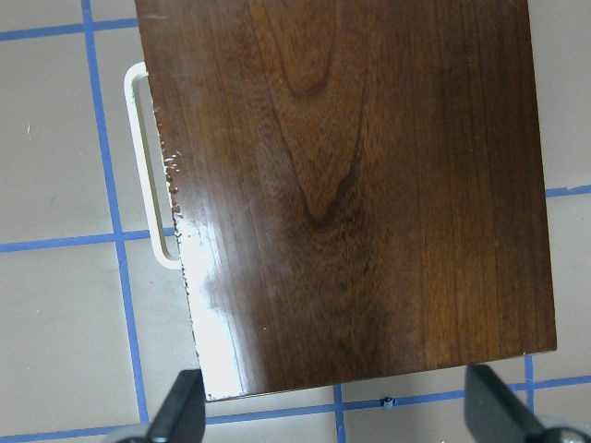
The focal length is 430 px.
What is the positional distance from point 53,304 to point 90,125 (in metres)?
0.219

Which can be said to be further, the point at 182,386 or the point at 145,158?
the point at 145,158

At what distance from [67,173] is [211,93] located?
302 mm

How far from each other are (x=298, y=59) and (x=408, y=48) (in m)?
0.075

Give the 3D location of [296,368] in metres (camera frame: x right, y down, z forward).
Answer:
(-0.001, 0.106, 0.312)

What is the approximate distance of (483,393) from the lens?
130 mm

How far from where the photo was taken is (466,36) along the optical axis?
0.960ft

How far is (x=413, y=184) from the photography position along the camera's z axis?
0.989 ft

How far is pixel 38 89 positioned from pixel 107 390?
370 mm

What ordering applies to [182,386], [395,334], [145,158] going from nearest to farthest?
[182,386] → [395,334] → [145,158]

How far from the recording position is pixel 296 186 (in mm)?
299

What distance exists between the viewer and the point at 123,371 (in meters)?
0.528

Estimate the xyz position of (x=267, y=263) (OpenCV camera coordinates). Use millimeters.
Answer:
(-22, 29, 304)

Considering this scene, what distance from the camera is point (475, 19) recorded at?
0.292 m

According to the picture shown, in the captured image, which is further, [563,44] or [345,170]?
[563,44]

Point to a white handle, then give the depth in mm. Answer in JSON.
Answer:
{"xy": [149, 166], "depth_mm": 357}

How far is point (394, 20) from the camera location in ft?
0.953

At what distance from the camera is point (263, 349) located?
310 millimetres
